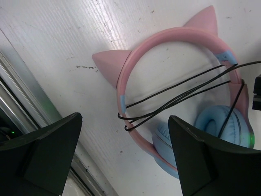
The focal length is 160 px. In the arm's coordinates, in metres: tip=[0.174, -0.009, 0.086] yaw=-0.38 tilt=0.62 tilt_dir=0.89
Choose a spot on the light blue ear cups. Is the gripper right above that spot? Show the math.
Light blue ear cups: pixel (220, 124)
Going straight down, the gripper lands at: (117, 100)
Offset right in the picture ≈ 0.130 m
Offset up in the picture ≈ -0.031 m
Picture right, in the arm's axes = (cos(yaw), sin(yaw)) = (cos(-0.38), sin(-0.38)) = (0.929, -0.371)
Picture up, in the arm's axes = (-sin(yaw), cos(yaw)) = (0.371, 0.929)
Move = offset right · picture right + offset up · picture up = 0.130 · (0.929, -0.371) + (-0.031) · (0.371, 0.929) = (0.109, -0.077) m
Target = tip + move = (0.174, -0.009) + (0.109, -0.077) = (0.283, -0.086) m
Length of the move = √(0.109² + (-0.077)²) = 0.133 m
Lined up (within 0.02 m)? 0.133 ≥ 0.02, so no
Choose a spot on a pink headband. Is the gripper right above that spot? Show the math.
Pink headband: pixel (163, 38)
Going straight down, the gripper lands at: (117, 100)
Offset right in the picture ≈ 0.060 m
Offset up in the picture ≈ 0.074 m
Picture right, in the arm's axes = (cos(yaw), sin(yaw)) = (cos(-0.38), sin(-0.38)) = (0.929, -0.371)
Picture up, in the arm's axes = (-sin(yaw), cos(yaw)) = (0.371, 0.929)
Move = offset right · picture right + offset up · picture up = 0.060 · (0.929, -0.371) + 0.074 · (0.371, 0.929) = (0.083, 0.046) m
Target = tip + move = (0.174, -0.009) + (0.083, 0.046) = (0.257, 0.037) m
Length of the move = √(0.083² + 0.046²) = 0.095 m
Lined up (within 0.02 m)? 0.095 ≥ 0.02, so no
